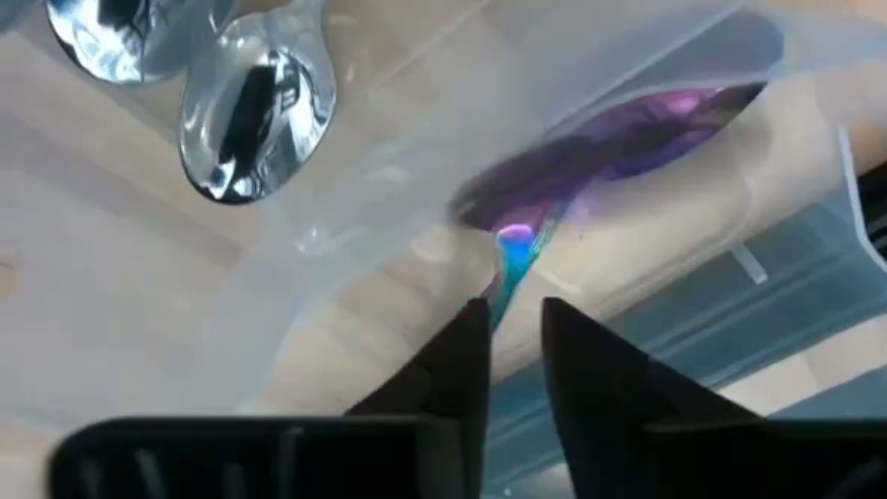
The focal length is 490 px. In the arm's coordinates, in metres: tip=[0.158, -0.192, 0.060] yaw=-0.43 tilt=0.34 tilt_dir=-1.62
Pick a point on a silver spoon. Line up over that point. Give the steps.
Silver spoon: pixel (261, 81)
Spot straight below the gripper: (486, 174)
Gap right in the image ≈ -0.057 m
Gap up in the image ≈ 0.038 m
Image right, in the arm's axes = (cos(yaw), sin(yaw)) = (cos(-0.43), sin(-0.43)) = (0.909, -0.417)
Image up, in the arm's axes = (-sin(yaw), cos(yaw)) = (0.417, 0.909)
Move = gap right · image right + gap up · image up = -0.057 · (0.909, -0.417) + 0.038 · (0.417, 0.909) = (-0.036, 0.058) m
Target = tip + move = (0.158, -0.192) + (-0.036, 0.058) = (0.122, -0.134) m
Length of the move = √((-0.036)² + 0.058²) = 0.068 m
Lined up already (within 0.02 m)? 0.068 ≥ 0.02, so no
